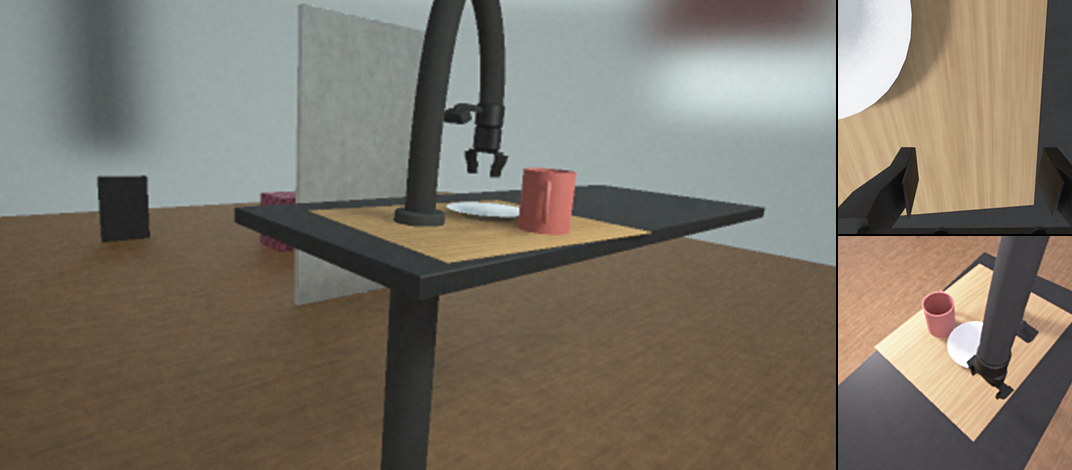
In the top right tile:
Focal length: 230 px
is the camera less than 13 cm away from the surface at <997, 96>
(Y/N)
N
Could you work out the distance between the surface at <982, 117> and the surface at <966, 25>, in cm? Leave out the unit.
7.4
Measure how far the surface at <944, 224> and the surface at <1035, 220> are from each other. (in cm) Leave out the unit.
10.0
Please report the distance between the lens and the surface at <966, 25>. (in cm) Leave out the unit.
16.4
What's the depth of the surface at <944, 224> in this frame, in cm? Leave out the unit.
25.7
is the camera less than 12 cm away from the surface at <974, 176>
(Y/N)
N
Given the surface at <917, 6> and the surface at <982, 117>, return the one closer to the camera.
surface at <917, 6>
